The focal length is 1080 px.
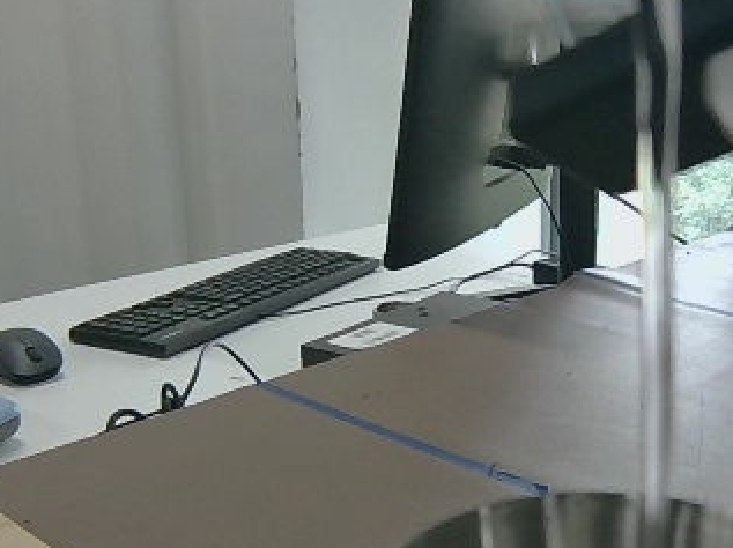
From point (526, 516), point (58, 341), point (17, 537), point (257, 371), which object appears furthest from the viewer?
point (58, 341)

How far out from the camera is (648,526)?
24.9cm

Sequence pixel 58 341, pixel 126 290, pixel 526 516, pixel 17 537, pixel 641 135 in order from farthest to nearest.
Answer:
1. pixel 126 290
2. pixel 58 341
3. pixel 17 537
4. pixel 526 516
5. pixel 641 135

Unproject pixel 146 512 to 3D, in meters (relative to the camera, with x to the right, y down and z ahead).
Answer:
(-0.120, 0.132, 0.604)

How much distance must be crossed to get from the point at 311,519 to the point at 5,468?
20.1 cm

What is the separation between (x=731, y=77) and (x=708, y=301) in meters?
0.850

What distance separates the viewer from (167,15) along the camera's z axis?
2579 mm

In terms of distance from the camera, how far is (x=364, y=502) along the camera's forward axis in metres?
0.606

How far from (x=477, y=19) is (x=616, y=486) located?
0.537 meters

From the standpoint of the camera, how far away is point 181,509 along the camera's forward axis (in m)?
0.605

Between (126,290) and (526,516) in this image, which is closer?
(526,516)

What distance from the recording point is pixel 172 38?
2.585 m

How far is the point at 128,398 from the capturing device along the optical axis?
1.061 meters

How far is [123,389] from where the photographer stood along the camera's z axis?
1.082m

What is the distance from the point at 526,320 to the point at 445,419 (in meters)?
0.238

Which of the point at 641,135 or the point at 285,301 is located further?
the point at 285,301

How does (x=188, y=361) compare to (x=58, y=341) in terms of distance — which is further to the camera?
(x=58, y=341)

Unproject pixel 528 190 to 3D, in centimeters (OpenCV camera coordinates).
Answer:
(18.6, -9.6, 123.8)

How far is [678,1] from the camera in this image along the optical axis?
0.572 ft

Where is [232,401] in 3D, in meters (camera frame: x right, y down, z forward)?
(-0.093, 0.089, 0.765)

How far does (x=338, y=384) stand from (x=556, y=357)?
0.584 ft

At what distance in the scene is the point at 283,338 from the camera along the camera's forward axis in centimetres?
122.3

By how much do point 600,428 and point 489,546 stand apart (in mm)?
455
